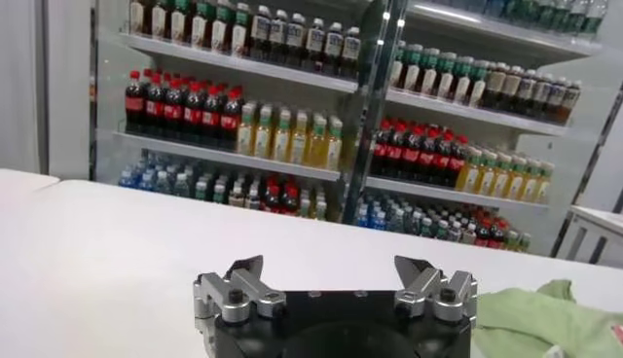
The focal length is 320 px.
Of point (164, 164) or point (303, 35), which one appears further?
point (164, 164)

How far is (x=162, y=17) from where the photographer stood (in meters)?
1.15

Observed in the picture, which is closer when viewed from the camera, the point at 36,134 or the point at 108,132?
the point at 108,132

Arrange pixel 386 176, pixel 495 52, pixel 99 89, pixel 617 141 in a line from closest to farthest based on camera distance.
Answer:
pixel 99 89
pixel 386 176
pixel 495 52
pixel 617 141

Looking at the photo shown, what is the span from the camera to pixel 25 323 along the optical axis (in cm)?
27.8

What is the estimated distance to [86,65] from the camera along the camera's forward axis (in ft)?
5.57

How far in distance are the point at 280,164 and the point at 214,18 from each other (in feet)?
1.94

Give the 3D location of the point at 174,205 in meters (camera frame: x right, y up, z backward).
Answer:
(-0.234, -0.037, -0.548)

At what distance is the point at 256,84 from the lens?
1.51 m

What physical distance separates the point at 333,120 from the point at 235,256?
3.262 feet

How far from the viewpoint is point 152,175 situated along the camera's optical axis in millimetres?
1292

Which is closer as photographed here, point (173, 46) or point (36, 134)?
point (173, 46)

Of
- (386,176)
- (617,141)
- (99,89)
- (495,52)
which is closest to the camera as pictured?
(99,89)

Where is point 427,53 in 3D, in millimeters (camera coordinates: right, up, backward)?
(470, 530, -1293)

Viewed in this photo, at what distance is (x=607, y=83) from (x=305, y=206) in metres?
1.32

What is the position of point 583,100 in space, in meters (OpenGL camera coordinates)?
(1.161, 0.356, -1.358)

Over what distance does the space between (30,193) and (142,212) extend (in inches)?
6.59

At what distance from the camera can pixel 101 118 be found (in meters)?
1.17

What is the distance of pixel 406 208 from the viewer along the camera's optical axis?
145.7 cm

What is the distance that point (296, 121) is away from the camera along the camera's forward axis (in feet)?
4.26

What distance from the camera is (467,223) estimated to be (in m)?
1.48

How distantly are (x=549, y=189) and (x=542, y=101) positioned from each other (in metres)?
0.40

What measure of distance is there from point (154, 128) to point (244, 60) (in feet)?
1.44
